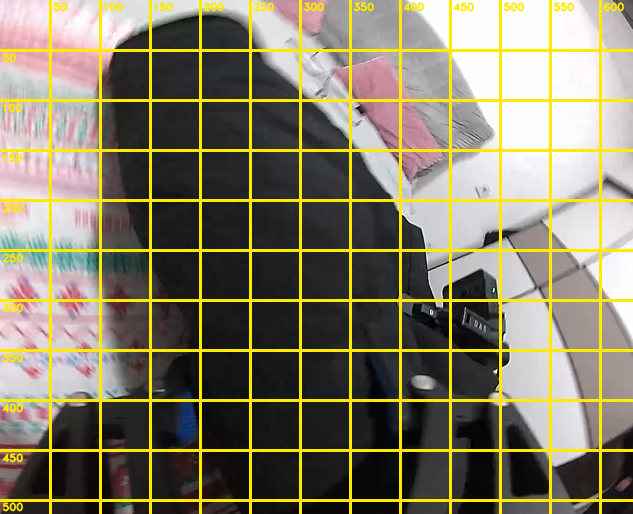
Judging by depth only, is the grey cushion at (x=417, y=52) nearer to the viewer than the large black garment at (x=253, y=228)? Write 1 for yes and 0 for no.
0
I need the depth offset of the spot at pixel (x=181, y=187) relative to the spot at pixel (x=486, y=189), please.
-62.2in
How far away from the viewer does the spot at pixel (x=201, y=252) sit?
3.5in
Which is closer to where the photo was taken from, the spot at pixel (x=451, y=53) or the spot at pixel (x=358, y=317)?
the spot at pixel (x=358, y=317)
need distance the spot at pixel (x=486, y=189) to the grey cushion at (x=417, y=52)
41.0in
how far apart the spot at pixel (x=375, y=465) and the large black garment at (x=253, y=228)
3.4in
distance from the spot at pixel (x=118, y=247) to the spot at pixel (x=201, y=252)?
3.1in
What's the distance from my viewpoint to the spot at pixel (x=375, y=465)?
2.6in
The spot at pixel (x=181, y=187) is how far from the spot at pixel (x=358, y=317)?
3.2in
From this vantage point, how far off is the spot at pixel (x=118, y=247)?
4.9in
